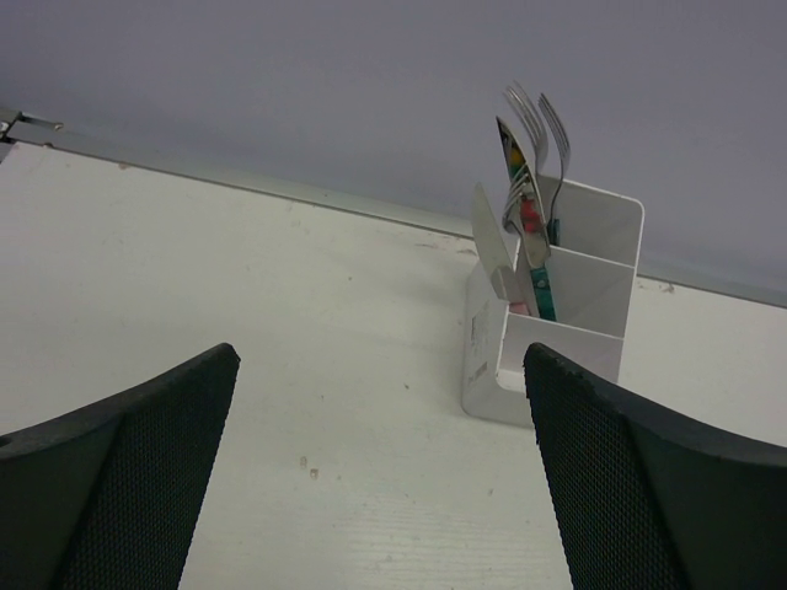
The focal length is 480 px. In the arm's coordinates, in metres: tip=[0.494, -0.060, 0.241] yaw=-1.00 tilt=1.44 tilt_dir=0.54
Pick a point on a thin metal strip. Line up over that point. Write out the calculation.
Thin metal strip: at (309, 187)
Spot straight below the gripper: (314, 512)
Gap right in the image: about -0.035 m
Gap up in the image: about 0.298 m
Image right, in the arm's axes = (cos(yaw), sin(yaw)) = (cos(-1.00), sin(-1.00)) = (0.540, -0.841)
Image up, in the arm's axes = (-sin(yaw), cos(yaw)) = (0.841, 0.540)
Move = gap right * image right + gap up * image up = -0.035 * (0.540, -0.841) + 0.298 * (0.841, 0.540) = (0.232, 0.190) m
Target = tip + move = (0.494, -0.060) + (0.232, 0.190) = (0.726, 0.130) m
Length of the move = sqrt(0.232^2 + 0.190^2) = 0.300 m
Lined up already (within 0.02 m)? 0.300 >= 0.02, so no
